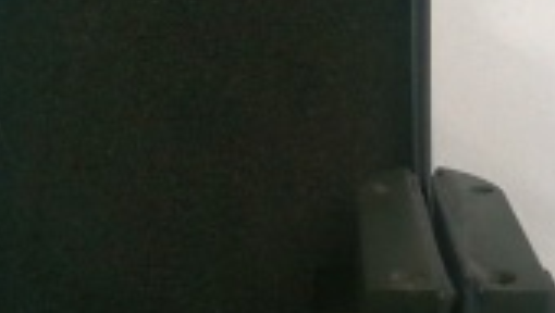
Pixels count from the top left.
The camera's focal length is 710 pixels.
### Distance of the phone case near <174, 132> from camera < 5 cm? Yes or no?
no

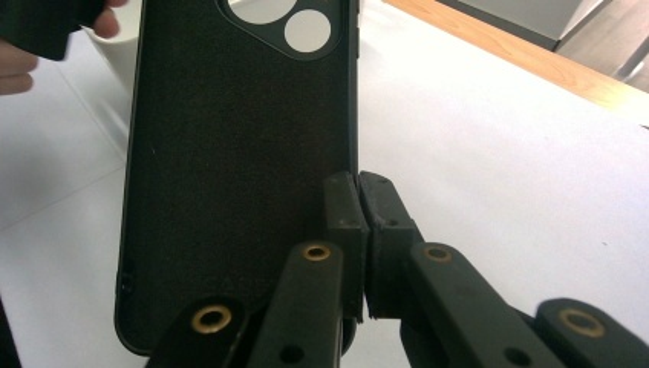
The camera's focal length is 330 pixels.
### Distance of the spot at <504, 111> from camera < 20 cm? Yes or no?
no

